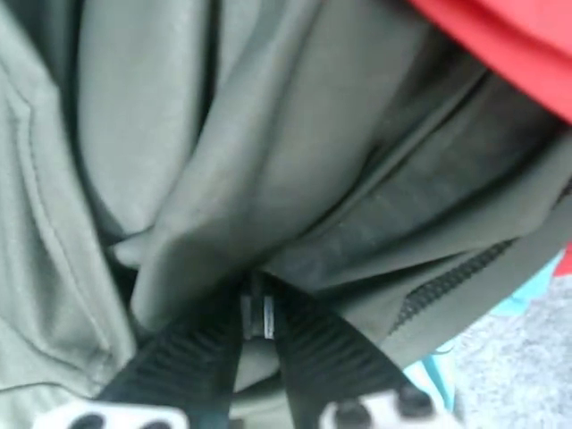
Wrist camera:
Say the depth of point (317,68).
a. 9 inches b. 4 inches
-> b
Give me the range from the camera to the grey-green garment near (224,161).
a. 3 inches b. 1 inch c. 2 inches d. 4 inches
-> d
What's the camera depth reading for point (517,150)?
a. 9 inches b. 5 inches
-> b
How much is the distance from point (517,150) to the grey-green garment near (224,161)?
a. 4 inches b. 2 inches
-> a
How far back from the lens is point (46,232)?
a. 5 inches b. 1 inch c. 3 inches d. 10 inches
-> a
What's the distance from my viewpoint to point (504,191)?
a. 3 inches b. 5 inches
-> b
